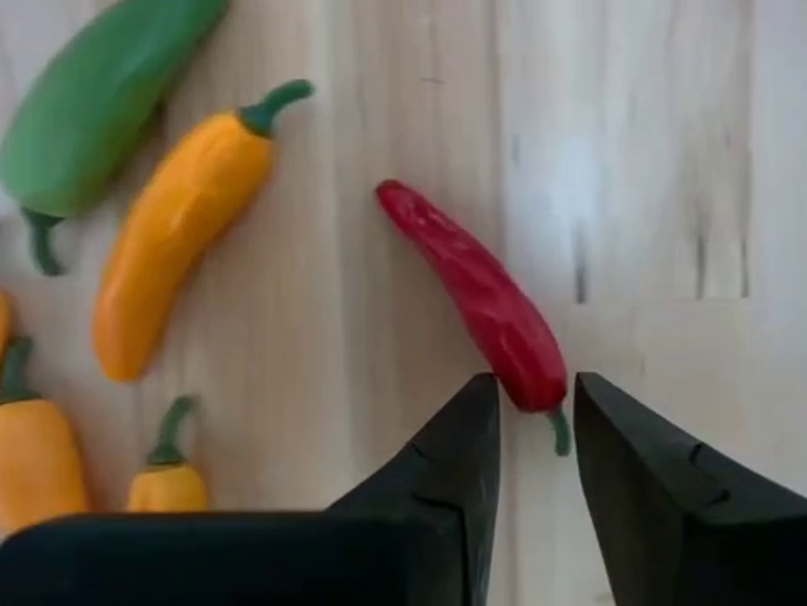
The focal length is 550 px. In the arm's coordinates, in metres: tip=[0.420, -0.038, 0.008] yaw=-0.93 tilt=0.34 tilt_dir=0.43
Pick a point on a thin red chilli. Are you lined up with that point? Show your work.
Thin red chilli: at (476, 290)
Spot straight below the gripper: (536, 399)
Error right in the image ≈ -0.012 m
Error up in the image ≈ 0.022 m
Image right, in the arm's axes = (cos(yaw), sin(yaw)) = (cos(-0.93), sin(-0.93)) = (0.598, -0.802)
Image up, in the arm's axes = (-sin(yaw), cos(yaw)) = (0.802, 0.598)
Move = error right * image right + error up * image up = -0.012 * (0.598, -0.802) + 0.022 * (0.802, 0.598) = (0.010, 0.023) m
Target = tip + move = (0.420, -0.038) + (0.010, 0.023) = (0.430, -0.015) m
Length of the move = sqrt(0.010^2 + 0.023^2) = 0.025 m
Lined up (within 0.02 m)? 0.025 >= 0.02, so no
